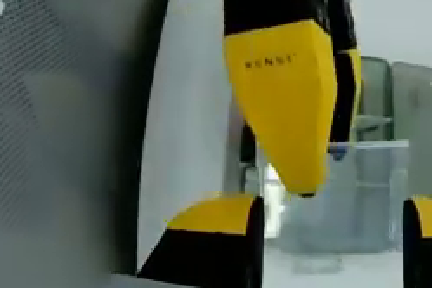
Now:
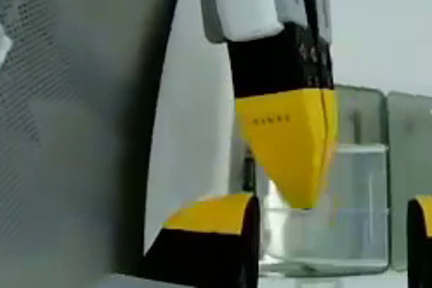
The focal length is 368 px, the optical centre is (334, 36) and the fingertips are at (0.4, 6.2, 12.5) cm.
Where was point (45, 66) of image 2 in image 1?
[40, 34]
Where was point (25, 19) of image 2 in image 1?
out of view
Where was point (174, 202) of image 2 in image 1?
[175, 193]
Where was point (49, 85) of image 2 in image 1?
[43, 55]
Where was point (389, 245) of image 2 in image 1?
[390, 223]
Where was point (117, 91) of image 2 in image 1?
[113, 63]
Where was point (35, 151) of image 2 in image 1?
[28, 123]
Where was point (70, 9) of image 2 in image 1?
out of view
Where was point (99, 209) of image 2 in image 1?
[92, 185]
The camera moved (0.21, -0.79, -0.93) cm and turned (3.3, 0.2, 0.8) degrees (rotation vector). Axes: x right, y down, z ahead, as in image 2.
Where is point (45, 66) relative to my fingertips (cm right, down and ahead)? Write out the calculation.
Same point in image 1: (40, 34)
Lens distortion: too large to triangulate
Depth ~ 19.1 cm
Right of the camera ~ -19.4 cm
Down from the camera ~ 2.0 cm
From the fingertips = (right, down, depth) - fingertips = (-19.4, 2.0, 19.1) - (0.4, 6.2, 12.5) = (-19.8, -4.2, 6.6) cm
If I closed now, would that point be between the fingertips? no
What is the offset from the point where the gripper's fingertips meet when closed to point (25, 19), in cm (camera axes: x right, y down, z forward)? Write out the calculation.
Same point in image 1: out of view, so can't triangulate
Depth ~ 17.3 cm
Right of the camera ~ -19.8 cm
Down from the camera ~ -1.1 cm
From the fingertips = (right, down, depth) - fingertips = (-19.8, -1.1, 17.3) - (0.4, 6.2, 12.5) = (-20.2, -7.3, 4.8) cm
If I closed now, would that point be between the fingertips? no
